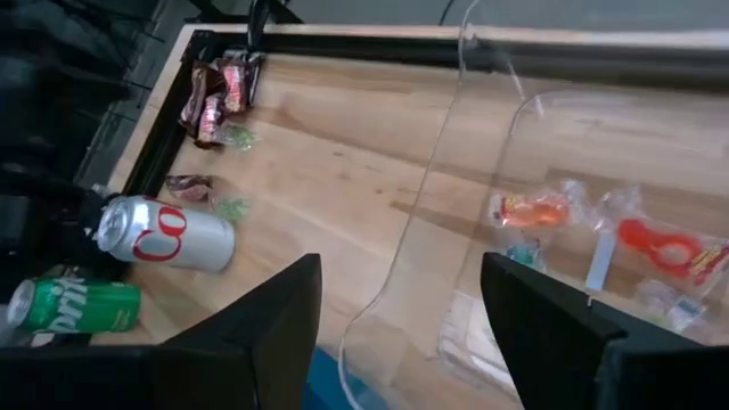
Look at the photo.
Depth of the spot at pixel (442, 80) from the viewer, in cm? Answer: 34.5 cm
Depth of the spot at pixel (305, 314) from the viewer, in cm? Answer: 8.6 cm
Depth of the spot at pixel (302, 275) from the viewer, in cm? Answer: 8.7 cm
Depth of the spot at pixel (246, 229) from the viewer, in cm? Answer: 43.6 cm
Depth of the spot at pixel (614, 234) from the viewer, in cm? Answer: 23.8 cm
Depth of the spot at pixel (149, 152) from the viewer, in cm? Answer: 58.6 cm
